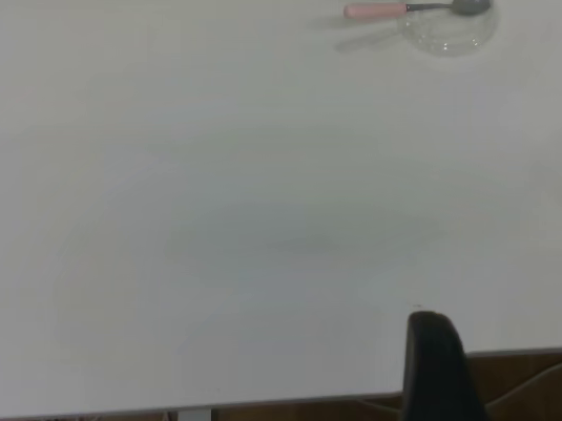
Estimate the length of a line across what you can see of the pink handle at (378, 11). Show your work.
Physical size ≈ 5.6 cm
Edge pixels: (344, 11), (406, 11)
Size in the image = 406 - 344 = 62 px
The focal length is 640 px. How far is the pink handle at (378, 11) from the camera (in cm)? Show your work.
Distance from the camera = focal length · physical size / size in the image = 640 · 5.6 / 62 = 57.8 cm
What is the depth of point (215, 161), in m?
0.52
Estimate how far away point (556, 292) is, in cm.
47.5
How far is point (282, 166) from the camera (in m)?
0.52
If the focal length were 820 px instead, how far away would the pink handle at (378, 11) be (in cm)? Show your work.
Distance from the camera = focal length · physical size / size in the image = 820 · 5.6 / 62 = 74.1 cm
